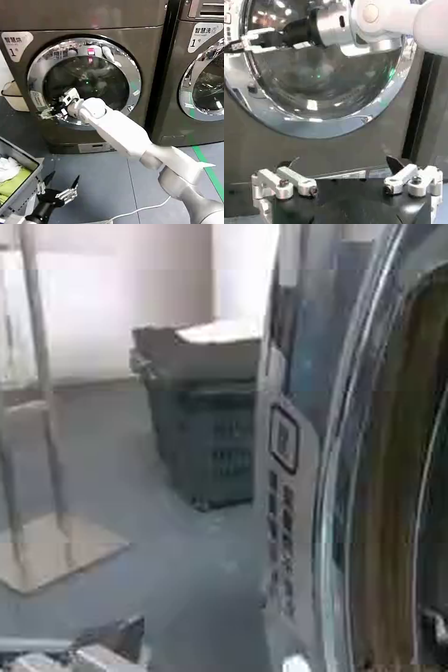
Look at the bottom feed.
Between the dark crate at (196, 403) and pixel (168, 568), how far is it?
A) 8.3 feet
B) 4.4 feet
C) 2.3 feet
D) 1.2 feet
D
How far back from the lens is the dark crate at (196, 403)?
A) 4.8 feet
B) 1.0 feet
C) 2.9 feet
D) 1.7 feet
A
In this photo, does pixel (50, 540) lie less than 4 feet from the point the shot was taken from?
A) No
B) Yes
A
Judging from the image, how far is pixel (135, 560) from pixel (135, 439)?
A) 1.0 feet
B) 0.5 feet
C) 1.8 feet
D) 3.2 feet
D
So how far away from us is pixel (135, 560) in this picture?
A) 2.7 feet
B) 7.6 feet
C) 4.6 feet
C
